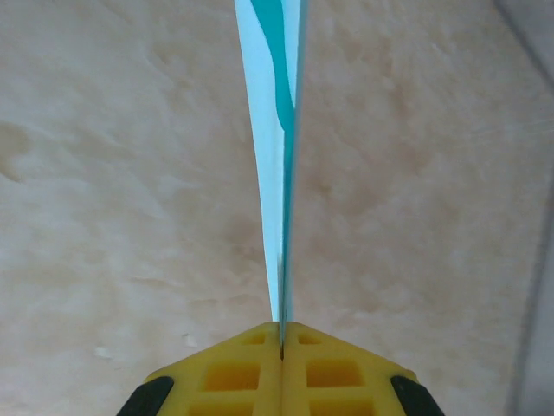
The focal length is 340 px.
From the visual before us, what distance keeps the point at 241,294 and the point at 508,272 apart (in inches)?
15.02

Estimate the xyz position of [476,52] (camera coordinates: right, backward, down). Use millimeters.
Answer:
(241, -407, -193)

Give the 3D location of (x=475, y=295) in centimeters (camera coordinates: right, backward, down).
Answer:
(23.4, -39.8, 9.8)

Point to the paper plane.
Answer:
(275, 173)

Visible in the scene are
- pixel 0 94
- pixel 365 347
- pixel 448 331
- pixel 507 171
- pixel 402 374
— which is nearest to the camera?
pixel 402 374

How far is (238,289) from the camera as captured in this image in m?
0.24

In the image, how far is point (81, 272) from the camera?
191mm

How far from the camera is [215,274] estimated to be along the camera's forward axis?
0.23 m

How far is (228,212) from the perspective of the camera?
0.782 ft

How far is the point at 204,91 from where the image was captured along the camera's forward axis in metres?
0.23

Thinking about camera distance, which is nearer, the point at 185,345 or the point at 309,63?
the point at 185,345

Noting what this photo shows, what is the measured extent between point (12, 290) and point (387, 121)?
311 millimetres

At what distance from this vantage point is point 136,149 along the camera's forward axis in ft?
0.68

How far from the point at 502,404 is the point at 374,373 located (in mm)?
494

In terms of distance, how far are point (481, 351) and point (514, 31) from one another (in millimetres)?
429

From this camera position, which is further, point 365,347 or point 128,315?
point 365,347

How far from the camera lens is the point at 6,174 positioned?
6.88 inches

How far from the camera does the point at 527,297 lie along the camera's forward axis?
465mm
